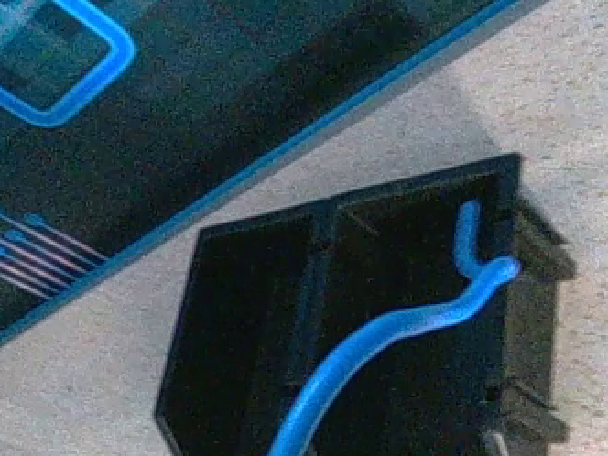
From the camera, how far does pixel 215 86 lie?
1.963 ft

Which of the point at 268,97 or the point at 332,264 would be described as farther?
the point at 268,97

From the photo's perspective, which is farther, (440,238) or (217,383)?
(217,383)

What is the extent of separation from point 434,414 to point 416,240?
0.106 m

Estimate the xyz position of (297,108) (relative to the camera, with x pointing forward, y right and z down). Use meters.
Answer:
(0.624, -0.007, -0.101)

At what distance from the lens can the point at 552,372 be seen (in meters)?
0.386

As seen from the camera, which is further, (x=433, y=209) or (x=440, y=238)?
(x=440, y=238)

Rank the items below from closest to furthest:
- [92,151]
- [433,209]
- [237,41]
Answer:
[433,209] < [237,41] < [92,151]

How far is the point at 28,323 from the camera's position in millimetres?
817

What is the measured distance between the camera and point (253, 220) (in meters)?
0.485

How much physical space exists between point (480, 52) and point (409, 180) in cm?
16.9

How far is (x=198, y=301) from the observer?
49.8cm

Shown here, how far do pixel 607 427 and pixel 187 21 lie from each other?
0.393m

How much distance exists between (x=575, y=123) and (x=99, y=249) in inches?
19.51

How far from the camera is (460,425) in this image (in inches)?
15.95

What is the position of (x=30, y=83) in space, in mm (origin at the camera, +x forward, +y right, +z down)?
(577, -224, -119)

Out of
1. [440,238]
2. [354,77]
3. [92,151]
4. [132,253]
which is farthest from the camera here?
[132,253]

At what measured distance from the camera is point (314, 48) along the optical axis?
576 mm

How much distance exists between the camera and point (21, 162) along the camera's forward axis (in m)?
0.644

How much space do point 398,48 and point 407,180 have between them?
0.209 meters

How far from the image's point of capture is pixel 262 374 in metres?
0.520

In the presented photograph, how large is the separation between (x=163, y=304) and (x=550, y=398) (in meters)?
0.370

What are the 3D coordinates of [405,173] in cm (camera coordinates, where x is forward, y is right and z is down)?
(52.5, 7.1, -3.8)
